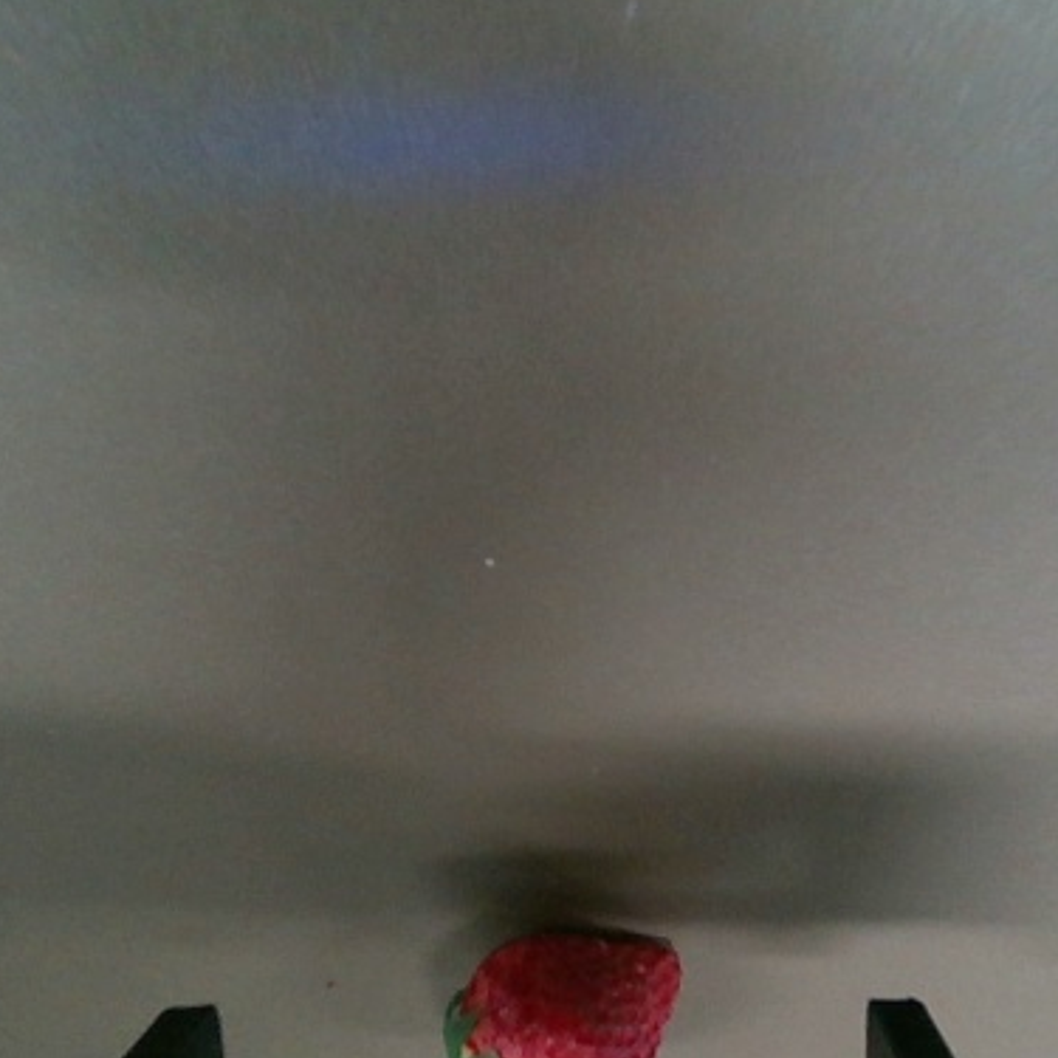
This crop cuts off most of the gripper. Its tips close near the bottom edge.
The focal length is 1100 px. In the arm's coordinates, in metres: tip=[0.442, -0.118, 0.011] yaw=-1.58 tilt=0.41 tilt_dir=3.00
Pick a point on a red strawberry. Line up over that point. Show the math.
Red strawberry: at (551, 1034)
Going straight down, the gripper lands at: (550, 995)
Error right in the image ≈ 0.000 m
Error up in the image ≈ -0.004 m
Image right, in the arm's axes = (cos(yaw), sin(yaw)) = (cos(-1.58), sin(-1.58)) = (-0.009, -1.000)
Image up, in the arm's axes = (-sin(yaw), cos(yaw)) = (1.000, -0.009)
Move = error right × image right + error up × image up = 0.000 × (-0.009, -1.000) + (-0.004) × (1.000, -0.009) = (-0.004, 0.000) m
Target = tip + move = (0.442, -0.118) + (-0.004, 0.000) = (0.438, -0.118) m
Distance to move = √((-0.004)² + 0.000²) = 0.004 m
Lined up already (within 0.02 m)? 0.004 < 0.02, so yes
